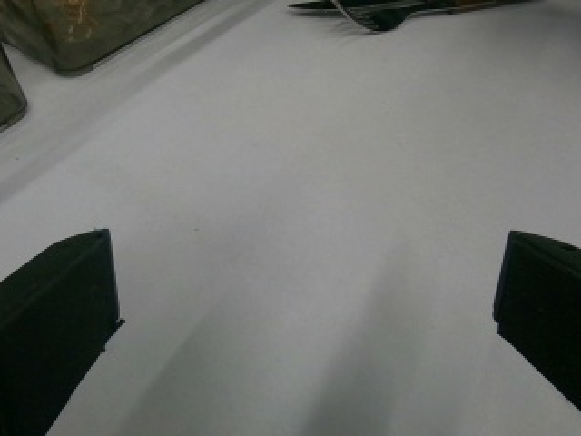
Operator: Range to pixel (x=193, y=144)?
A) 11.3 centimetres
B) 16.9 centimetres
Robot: B)
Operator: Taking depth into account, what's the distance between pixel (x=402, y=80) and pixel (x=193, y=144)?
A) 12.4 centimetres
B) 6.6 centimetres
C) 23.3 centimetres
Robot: A)
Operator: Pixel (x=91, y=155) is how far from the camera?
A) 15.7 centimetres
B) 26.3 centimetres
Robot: A)
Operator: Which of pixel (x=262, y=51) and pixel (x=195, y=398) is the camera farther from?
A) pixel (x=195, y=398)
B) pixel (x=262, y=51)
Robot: B)
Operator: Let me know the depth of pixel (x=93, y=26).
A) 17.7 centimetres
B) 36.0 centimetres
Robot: A)
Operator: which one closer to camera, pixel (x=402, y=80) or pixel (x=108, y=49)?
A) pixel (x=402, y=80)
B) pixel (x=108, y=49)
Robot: B)
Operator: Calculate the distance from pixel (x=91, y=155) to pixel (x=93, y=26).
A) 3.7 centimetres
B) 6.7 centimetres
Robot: B)
